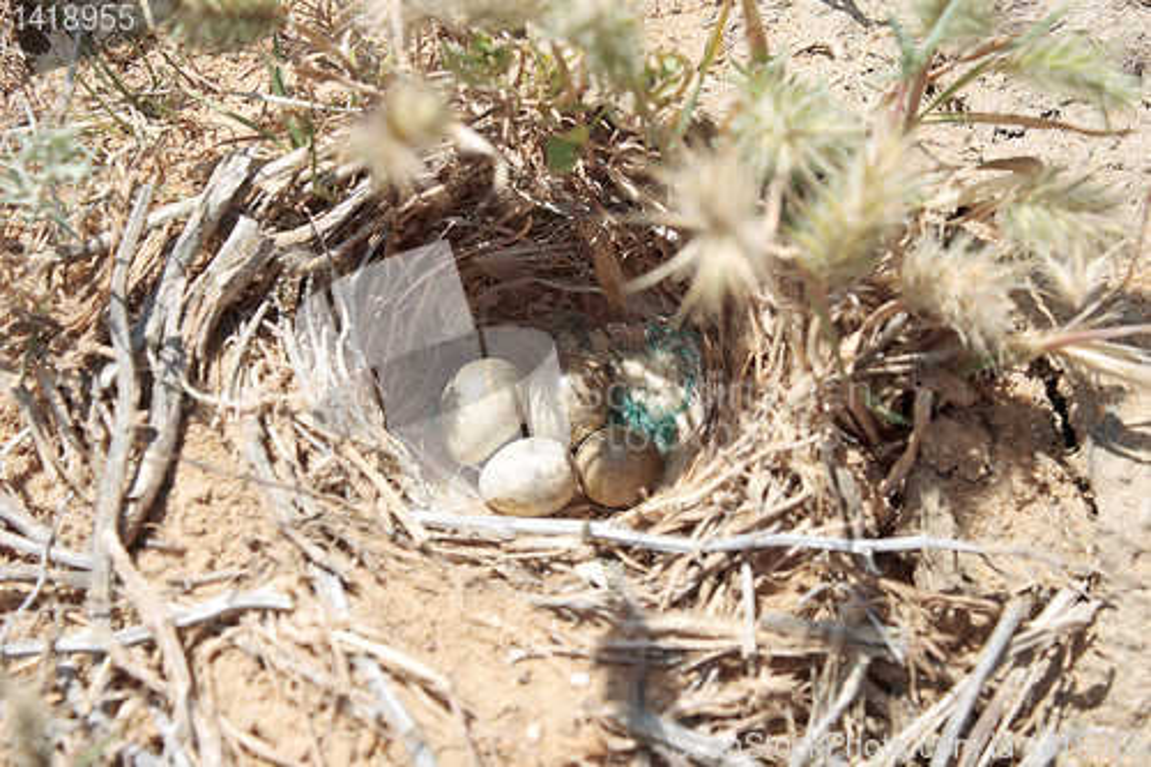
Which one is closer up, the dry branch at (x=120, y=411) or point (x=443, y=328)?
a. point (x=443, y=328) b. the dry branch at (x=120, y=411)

b

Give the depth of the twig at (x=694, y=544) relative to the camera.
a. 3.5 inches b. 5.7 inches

b

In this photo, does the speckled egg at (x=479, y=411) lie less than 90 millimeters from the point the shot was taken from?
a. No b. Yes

a

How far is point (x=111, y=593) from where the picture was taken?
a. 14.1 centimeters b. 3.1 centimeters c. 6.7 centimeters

a

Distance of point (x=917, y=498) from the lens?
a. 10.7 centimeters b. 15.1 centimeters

b

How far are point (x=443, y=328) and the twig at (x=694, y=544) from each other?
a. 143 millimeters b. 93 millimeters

b

